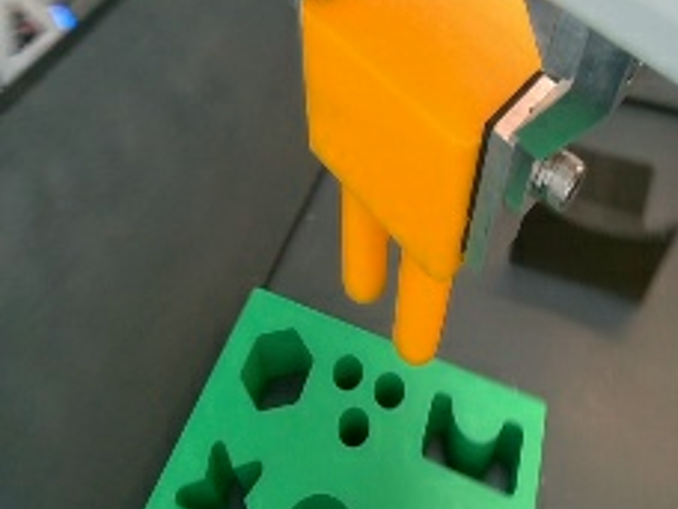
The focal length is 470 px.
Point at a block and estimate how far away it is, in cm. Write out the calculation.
Pixel: (307, 427)
Edges: (170, 459), (539, 459)
Size in the image = 539 - 170 = 369 px
Physical size ≈ 24.3 cm
Depth = focal length × physical size / size in the image = 470 × 24.3 / 369 = 31.0 cm
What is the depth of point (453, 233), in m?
0.131
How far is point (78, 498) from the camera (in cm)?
30.7
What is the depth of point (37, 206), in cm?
31.8
